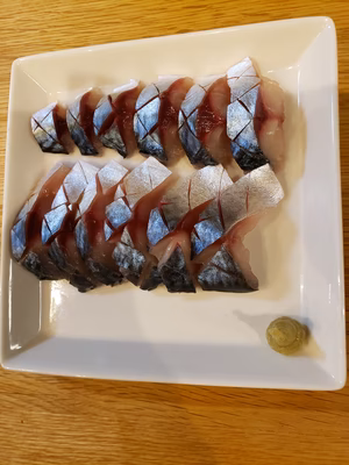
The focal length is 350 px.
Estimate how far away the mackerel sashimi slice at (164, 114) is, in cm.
24.8
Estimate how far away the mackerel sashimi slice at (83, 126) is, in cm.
26.2
